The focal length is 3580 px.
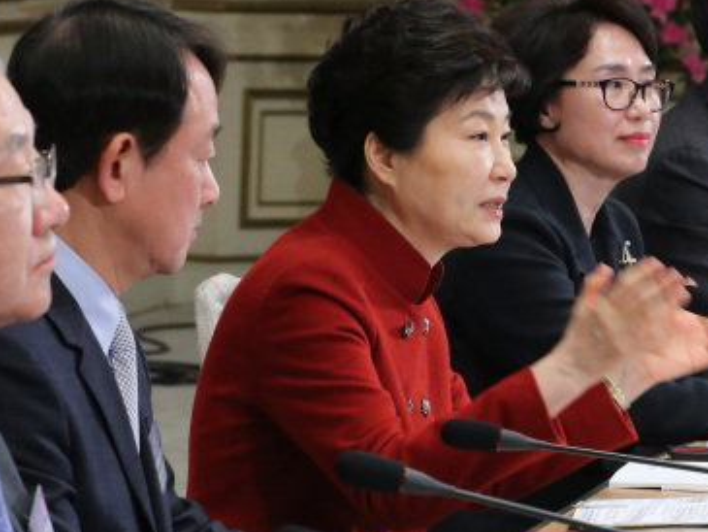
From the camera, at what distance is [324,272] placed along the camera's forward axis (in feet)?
15.3

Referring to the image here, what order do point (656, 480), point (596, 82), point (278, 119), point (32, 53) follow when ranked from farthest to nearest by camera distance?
point (278, 119) > point (596, 82) > point (656, 480) > point (32, 53)

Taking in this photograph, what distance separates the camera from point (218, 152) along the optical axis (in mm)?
14378

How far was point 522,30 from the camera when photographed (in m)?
6.43

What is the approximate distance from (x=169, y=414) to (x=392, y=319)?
6061 mm

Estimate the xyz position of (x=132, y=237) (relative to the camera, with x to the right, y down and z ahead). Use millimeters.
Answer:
(-247, -31, 4011)

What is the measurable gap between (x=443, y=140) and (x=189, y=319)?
934 centimetres

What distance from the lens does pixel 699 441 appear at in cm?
572

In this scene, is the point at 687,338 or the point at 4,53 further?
the point at 4,53

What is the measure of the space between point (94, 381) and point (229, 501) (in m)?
1.08

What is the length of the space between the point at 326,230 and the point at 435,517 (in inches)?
22.5

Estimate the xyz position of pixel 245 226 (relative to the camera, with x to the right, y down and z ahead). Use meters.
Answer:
(-0.44, -0.16, 14.62)

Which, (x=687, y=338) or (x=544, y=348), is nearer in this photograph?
(x=687, y=338)

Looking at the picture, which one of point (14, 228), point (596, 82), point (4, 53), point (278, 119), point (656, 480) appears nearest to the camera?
point (14, 228)

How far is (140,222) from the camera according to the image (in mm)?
4011

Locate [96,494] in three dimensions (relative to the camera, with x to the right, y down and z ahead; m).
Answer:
(-0.27, 0.23, 3.69)

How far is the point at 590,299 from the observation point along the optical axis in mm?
4116

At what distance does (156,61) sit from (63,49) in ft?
0.38

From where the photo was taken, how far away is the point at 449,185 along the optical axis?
16.2 feet

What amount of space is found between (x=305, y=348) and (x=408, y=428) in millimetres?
320

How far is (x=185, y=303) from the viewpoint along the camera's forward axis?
48.2ft

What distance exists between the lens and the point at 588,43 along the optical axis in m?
6.31

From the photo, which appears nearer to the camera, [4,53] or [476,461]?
[476,461]
